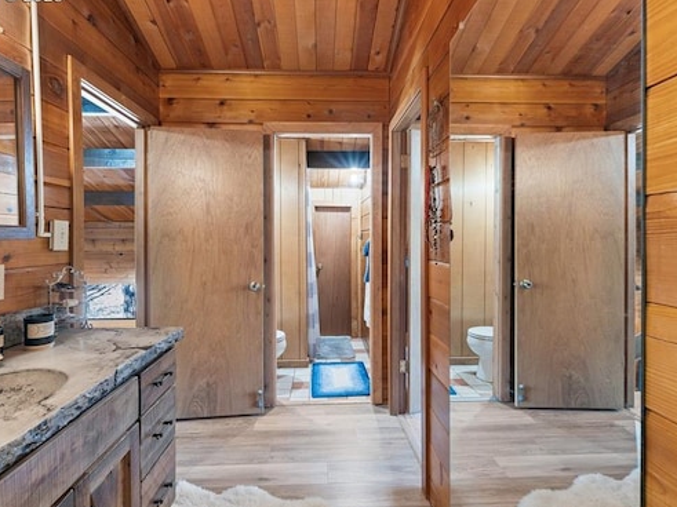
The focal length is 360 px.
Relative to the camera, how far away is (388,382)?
2711 millimetres

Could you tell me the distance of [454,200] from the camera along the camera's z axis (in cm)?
141

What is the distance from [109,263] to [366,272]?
321cm

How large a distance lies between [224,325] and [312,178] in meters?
2.72

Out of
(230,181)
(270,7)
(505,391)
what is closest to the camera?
(505,391)

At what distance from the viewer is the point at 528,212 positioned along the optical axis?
1.05 metres

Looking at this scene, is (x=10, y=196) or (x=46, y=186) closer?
(x=10, y=196)

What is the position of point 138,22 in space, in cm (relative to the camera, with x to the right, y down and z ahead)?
(-124, -143, 217)

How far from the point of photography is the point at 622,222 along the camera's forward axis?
67 centimetres

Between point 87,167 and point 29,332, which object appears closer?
point 29,332

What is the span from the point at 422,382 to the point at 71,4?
100 inches

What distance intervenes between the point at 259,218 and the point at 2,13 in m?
1.56

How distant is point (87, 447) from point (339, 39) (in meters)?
2.48

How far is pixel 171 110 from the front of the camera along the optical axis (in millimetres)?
2598

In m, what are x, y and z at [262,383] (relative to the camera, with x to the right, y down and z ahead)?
(-0.55, 0.94, 2.60)

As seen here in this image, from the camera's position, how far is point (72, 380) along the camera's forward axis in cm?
100

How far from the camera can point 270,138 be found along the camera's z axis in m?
2.64

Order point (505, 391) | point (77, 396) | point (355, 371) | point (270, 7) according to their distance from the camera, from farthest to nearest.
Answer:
point (355, 371) > point (270, 7) > point (505, 391) > point (77, 396)

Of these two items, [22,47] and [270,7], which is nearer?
[22,47]

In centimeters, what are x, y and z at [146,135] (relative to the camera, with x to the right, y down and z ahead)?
(-135, -83, 248)

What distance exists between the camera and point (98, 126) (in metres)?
3.50

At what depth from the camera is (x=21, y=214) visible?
1351 mm

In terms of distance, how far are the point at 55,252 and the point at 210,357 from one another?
4.07 feet
